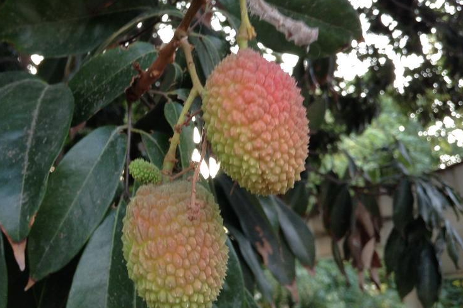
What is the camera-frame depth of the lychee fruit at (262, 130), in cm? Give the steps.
Edge pixels: (253, 49), (253, 194)
Physical span across the view ≈ 3.9 cm
Span in pixels = 194 − 49 = 145 px
Focal length ≈ 590 px
Depth = focal length × physical span ÷ span in pixels = 590 × 3.9 ÷ 145 = 15.9 cm
